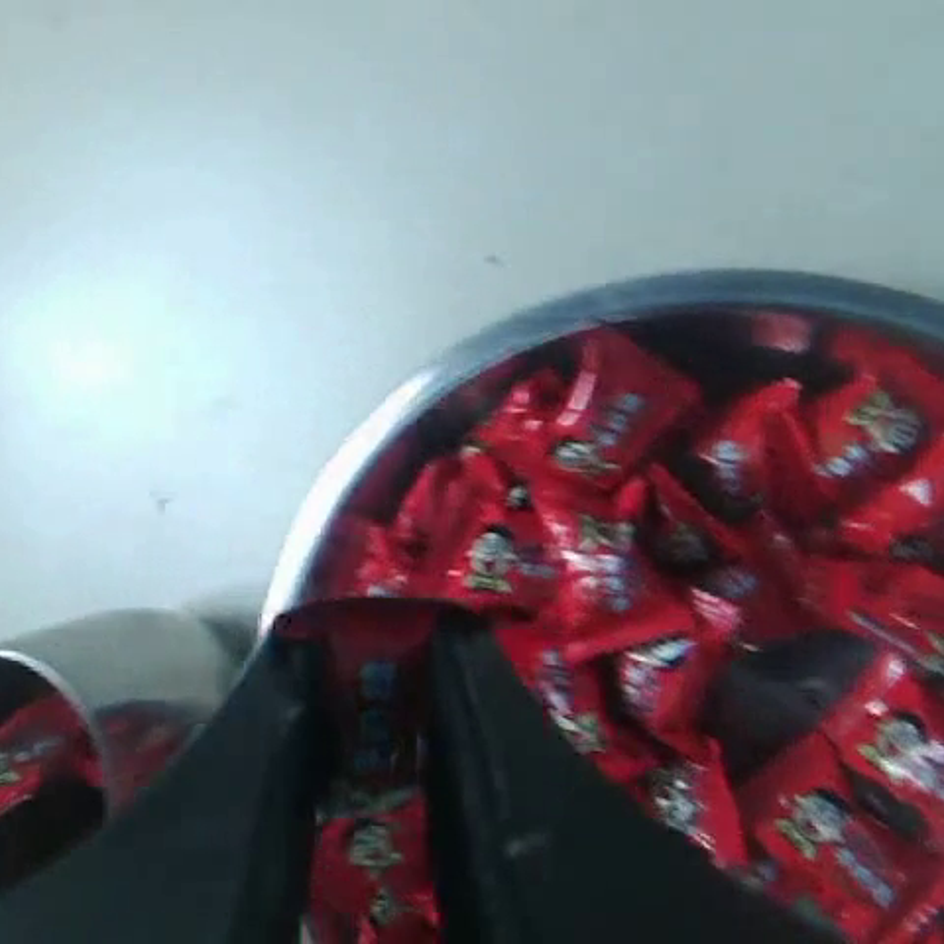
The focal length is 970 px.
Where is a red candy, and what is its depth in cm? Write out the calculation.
Pixel: (628, 398)
Opposite edges: (568, 479), (651, 357)
Size in the image = √((651 − 568)² + (479 − 357)²) = 148 px
Actual size ≈ 3.4 cm
Distance from the camera = focal length × actual size ÷ size in the image = 970 × 3.4 ÷ 148 = 22.3 cm
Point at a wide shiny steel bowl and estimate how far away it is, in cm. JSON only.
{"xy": [693, 315], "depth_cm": 21.5}
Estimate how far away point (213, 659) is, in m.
0.28
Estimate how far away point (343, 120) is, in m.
0.29
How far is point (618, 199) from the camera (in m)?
0.25
